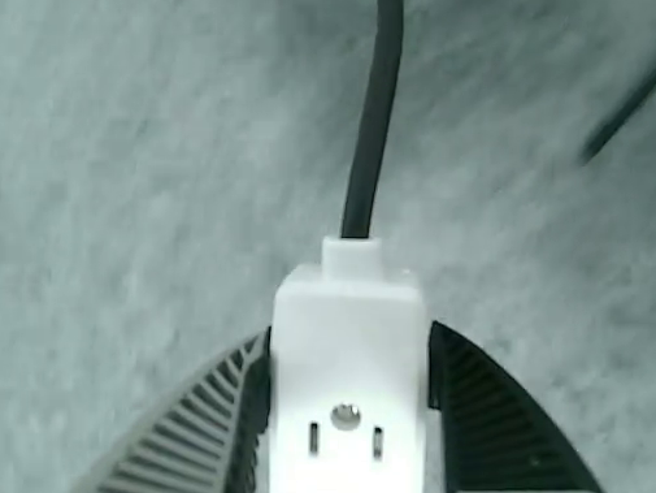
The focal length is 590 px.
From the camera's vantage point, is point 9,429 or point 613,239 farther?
point 9,429

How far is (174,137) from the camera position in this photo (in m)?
0.213

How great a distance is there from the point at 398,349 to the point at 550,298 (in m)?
0.112

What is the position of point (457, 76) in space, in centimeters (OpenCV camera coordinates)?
(4.1, -5.4, 18.4)

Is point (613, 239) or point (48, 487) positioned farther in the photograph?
point (48, 487)

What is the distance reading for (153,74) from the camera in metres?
0.207

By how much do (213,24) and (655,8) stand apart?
0.450 ft

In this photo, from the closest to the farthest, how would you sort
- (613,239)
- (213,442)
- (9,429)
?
(213,442)
(613,239)
(9,429)

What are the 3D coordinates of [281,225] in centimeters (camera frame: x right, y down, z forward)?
(-1.7, -0.8, 21.5)

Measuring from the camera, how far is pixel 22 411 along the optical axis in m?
0.270

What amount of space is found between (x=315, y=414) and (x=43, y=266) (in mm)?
170

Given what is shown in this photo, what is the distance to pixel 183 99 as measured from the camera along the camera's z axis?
20.8cm

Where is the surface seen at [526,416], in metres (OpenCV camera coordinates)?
(0.033, 0.028, 0.096)

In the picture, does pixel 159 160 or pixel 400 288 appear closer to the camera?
pixel 400 288

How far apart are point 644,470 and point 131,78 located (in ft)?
0.786

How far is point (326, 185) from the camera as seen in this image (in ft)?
0.677

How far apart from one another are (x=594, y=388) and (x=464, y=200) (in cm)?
8.8

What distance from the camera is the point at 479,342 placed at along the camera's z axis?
0.702 feet

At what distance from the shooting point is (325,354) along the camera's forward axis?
115mm

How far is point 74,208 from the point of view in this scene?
23.0 centimetres

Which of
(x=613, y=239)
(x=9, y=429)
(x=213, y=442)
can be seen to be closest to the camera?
(x=213, y=442)

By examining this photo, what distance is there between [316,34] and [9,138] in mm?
121

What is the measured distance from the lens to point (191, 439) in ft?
0.303
